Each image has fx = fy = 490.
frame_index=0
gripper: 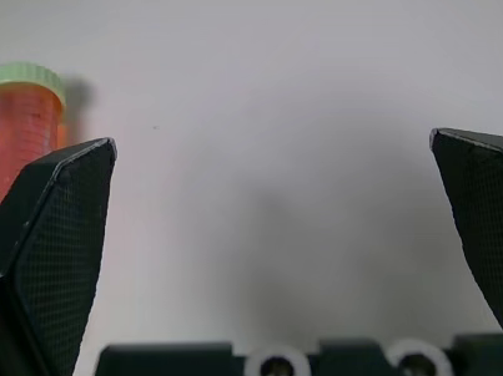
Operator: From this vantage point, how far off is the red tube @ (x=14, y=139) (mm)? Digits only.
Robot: 183
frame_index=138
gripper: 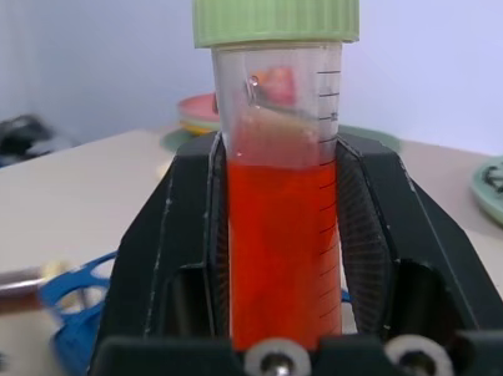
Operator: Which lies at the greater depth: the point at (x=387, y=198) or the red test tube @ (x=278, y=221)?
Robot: red test tube @ (x=278, y=221)
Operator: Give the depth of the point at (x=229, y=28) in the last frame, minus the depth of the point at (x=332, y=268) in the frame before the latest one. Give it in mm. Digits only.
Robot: -87
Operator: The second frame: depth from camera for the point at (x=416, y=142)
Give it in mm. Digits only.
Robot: 632
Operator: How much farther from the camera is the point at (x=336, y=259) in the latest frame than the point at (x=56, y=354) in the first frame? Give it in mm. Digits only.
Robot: 38
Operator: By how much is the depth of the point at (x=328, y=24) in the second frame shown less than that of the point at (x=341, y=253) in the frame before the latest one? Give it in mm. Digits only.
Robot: 89
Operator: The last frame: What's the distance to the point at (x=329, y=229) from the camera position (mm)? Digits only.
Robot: 102
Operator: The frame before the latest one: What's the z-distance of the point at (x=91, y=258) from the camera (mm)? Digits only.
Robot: 85
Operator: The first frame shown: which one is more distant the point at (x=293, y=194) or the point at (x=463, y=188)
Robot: point at (x=293, y=194)
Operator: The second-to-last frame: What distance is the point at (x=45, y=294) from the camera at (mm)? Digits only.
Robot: 67
